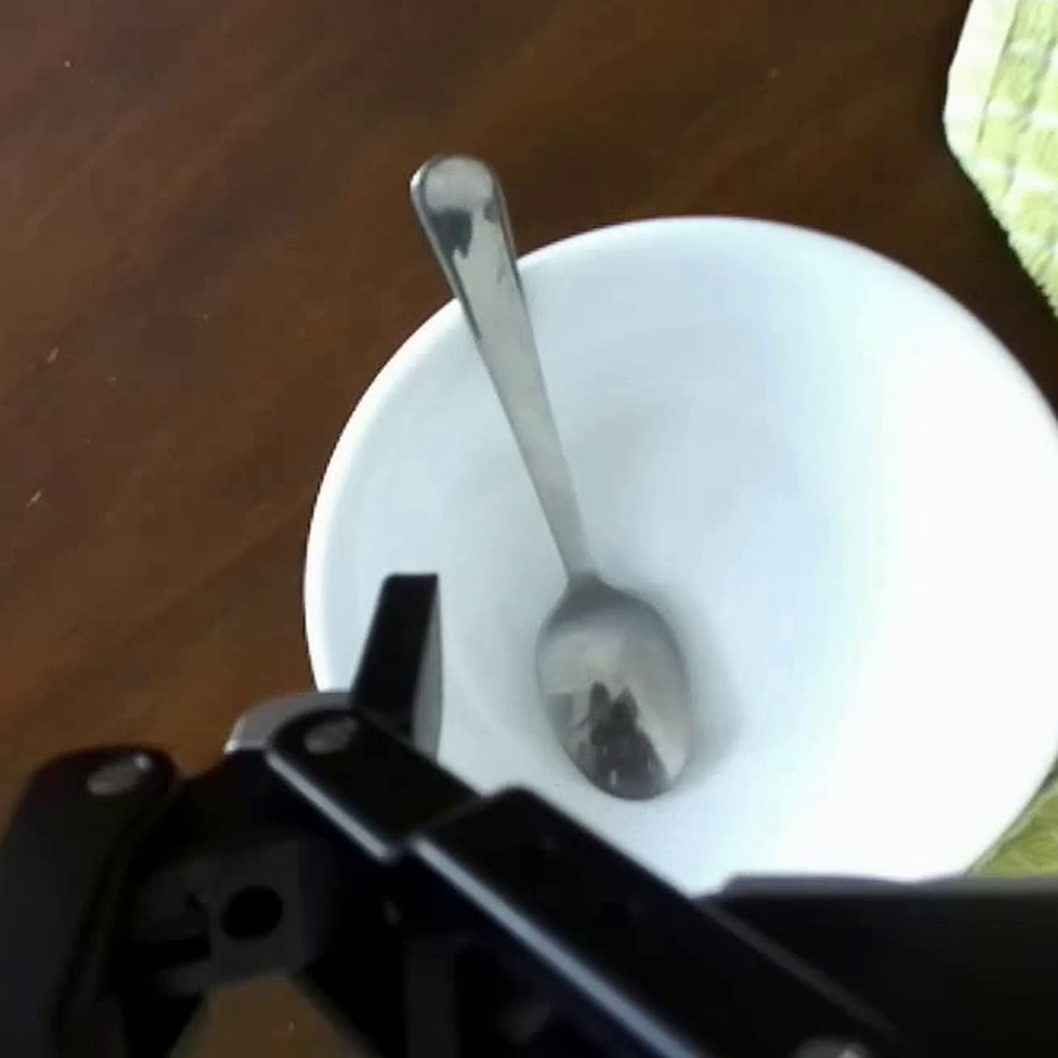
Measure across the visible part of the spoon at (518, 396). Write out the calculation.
True size ≈ 12.5 cm
Edges: (439, 158), (652, 796)
Size in the image = sqrt((652 - 439)^2 + (796 - 158)^2) = 673 px
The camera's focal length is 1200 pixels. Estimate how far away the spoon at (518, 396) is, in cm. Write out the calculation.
Depth = focal length * true size / size in the image = 1200 * 12.5 / 673 = 22.3 cm
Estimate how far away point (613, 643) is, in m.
0.23
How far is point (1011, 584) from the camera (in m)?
0.20
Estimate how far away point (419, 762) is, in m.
0.11
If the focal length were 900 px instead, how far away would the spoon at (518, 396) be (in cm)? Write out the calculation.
Depth = focal length * true size / size in the image = 900 * 12.5 / 673 = 16.7 cm
